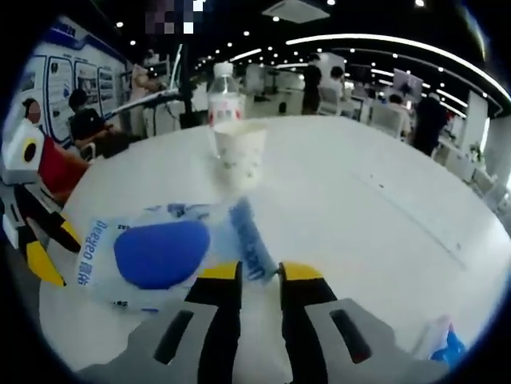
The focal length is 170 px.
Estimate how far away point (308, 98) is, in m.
2.953
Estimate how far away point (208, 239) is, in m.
0.147
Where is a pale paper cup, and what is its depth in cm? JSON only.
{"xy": [240, 139], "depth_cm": 19.2}
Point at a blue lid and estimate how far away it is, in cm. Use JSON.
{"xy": [156, 256], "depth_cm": 12.5}
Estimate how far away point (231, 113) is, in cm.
26.3
